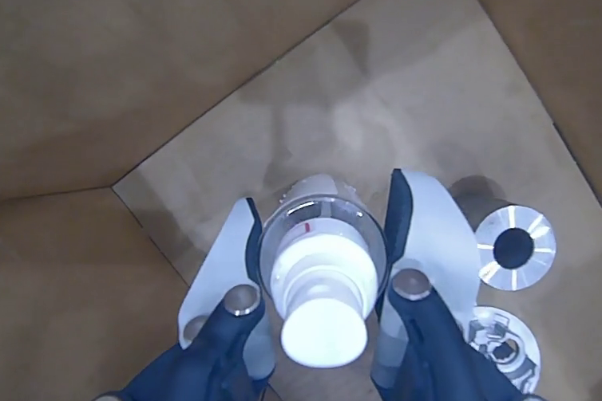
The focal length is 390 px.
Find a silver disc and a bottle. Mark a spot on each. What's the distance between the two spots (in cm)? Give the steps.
Silver disc: at (516, 249), depth ≈ 16.8 cm
Bottle: at (318, 241), depth ≈ 9.1 cm
Offset across the image ≈ 8.5 cm
Depth offset = 16.8 - 9.1 = 7.7 cm
Straight-line distance = sqrt(offset across the image^2 + depth offset^2) = sqrt(8.5^2 + 7.7^2) = 11.5 cm
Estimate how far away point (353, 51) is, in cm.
20.3
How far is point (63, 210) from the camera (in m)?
0.163
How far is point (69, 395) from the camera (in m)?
0.117
